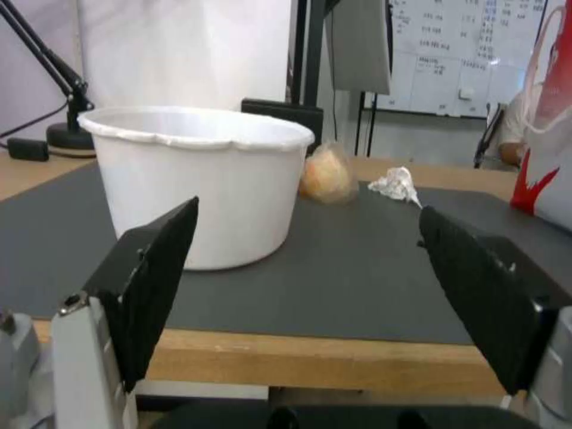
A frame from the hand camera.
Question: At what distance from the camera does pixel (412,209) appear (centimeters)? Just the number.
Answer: 46.0

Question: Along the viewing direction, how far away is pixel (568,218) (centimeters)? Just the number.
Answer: 43.0

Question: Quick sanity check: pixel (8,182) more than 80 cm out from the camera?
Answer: No.

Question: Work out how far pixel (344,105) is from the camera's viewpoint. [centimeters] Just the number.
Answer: 310.8

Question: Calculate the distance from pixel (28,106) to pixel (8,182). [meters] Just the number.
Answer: 0.524

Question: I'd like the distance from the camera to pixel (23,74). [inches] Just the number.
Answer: 29.7

